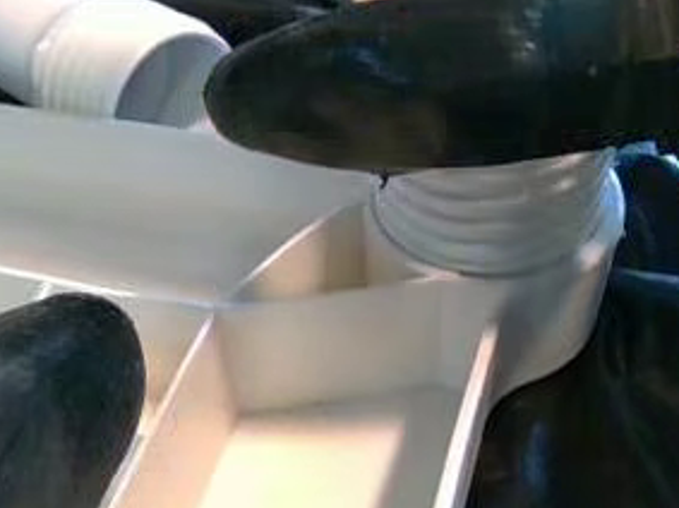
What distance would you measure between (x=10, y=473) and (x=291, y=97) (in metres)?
0.09

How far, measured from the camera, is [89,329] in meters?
0.09

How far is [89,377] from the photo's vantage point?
87 mm

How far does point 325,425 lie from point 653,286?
8.0 cm

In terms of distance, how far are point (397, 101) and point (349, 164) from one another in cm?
1.8

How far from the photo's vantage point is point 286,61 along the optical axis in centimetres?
14.2

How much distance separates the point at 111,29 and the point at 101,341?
6.29 inches

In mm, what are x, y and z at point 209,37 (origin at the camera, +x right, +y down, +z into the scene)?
(-32, -55, 243)

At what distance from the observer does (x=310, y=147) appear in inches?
5.89

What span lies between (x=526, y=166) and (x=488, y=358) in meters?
0.04

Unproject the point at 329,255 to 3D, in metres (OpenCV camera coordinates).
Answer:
(-0.002, 0.000, 0.195)

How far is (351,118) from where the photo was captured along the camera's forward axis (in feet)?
0.46

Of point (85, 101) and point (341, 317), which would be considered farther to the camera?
point (85, 101)

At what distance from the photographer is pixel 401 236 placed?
0.610ft

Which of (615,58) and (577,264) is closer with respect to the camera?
(615,58)

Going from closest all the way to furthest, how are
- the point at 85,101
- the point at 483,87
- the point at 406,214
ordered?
the point at 483,87 → the point at 406,214 → the point at 85,101

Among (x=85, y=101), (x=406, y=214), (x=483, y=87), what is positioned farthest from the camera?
(x=85, y=101)

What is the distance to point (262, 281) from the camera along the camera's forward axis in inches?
7.39

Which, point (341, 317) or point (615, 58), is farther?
point (341, 317)

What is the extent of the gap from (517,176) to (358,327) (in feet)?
0.14

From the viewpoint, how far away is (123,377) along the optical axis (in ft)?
0.31

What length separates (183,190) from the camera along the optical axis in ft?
0.74

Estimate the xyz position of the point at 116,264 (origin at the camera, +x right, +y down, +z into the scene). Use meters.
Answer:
(-0.052, 0.003, 0.228)
